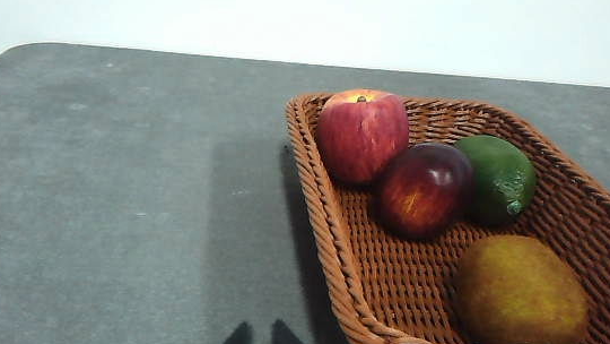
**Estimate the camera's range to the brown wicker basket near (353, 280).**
Approx. 22.6 cm

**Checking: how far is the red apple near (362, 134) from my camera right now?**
Approx. 36.4 cm

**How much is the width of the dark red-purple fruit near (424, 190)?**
Approx. 6.7 cm

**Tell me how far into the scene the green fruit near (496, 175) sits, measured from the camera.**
Approx. 34.4 cm

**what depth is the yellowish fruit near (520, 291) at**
Approx. 24.8 cm

